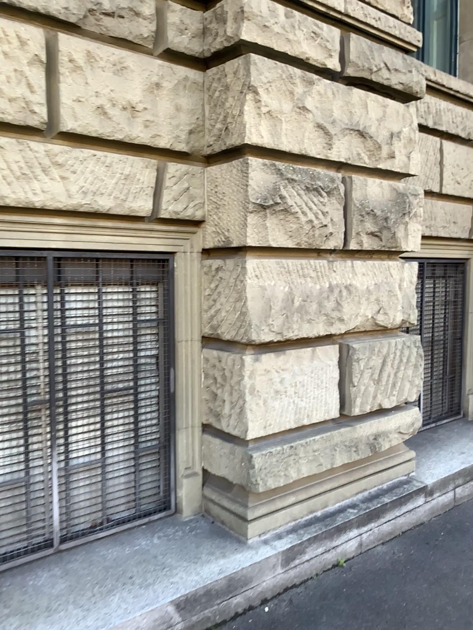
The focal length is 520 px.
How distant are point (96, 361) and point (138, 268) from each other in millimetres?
556

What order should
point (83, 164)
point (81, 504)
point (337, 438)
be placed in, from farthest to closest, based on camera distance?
point (337, 438) > point (81, 504) > point (83, 164)

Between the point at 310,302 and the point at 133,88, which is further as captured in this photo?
the point at 310,302

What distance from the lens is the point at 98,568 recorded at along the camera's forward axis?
2527mm

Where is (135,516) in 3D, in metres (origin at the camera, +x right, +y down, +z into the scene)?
(-0.57, 1.18, 2.96)

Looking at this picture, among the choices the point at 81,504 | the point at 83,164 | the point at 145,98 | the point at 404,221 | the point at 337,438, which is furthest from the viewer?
the point at 404,221

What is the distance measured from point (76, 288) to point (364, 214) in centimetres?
176

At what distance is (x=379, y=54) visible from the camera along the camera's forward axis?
3271mm

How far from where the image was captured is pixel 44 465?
267cm

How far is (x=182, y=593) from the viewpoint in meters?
2.35

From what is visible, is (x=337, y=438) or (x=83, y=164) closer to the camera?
(x=83, y=164)

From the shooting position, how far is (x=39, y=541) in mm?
2668

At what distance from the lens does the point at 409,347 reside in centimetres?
352

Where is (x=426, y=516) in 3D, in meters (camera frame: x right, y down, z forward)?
(1.31, 1.43, 3.58)

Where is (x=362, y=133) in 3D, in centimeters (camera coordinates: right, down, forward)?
(77, -107, 320)

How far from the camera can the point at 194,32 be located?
2.76m

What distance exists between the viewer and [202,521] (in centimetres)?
300

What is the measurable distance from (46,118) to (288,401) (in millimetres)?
1879

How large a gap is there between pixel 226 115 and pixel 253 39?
422 millimetres

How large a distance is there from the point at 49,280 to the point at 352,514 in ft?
7.25

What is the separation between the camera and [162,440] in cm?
299

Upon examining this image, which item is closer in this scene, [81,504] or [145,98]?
[145,98]

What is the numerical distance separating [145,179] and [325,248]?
1068mm
